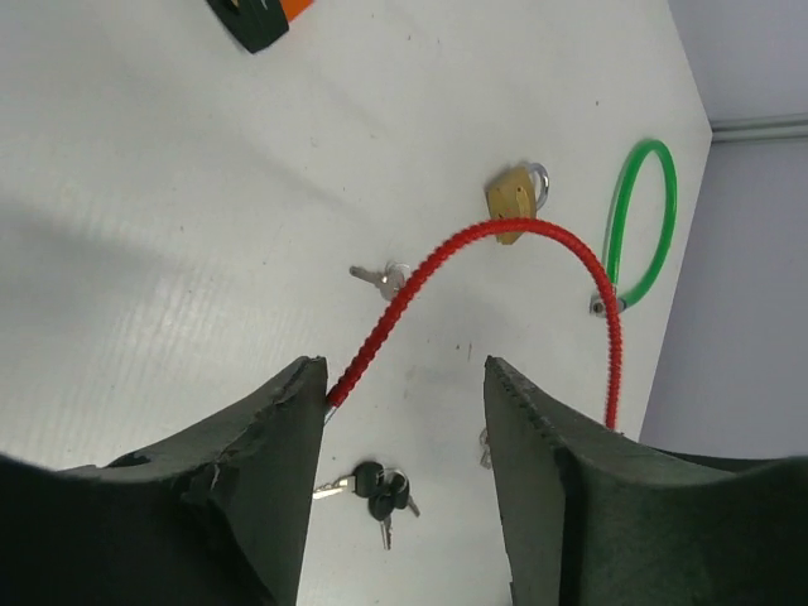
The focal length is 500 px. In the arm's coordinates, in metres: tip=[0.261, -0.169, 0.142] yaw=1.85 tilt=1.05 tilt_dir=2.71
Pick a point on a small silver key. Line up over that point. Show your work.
Small silver key: pixel (388, 280)
Spot straight below the gripper: (211, 318)
Error right in the picture: about 0.113 m
Error up in the picture: about 0.009 m
Picture right, in the arm's axes = (cos(yaw), sin(yaw)) = (cos(1.85), sin(1.85)) = (-0.276, 0.961)
Picture up, in the arm's axes = (-sin(yaw), cos(yaw)) = (-0.961, -0.276)
Move = error right * picture right + error up * picture up = 0.113 * (-0.276, 0.961) + 0.009 * (-0.961, -0.276) = (-0.040, 0.106) m
Target = tip + move = (0.261, -0.169) + (-0.040, 0.106) = (0.221, -0.063) m
Distance to move = sqrt((-0.040)^2 + 0.106^2) = 0.113 m
Lined up to begin with (within 0.02 m)? 0.113 >= 0.02, so no
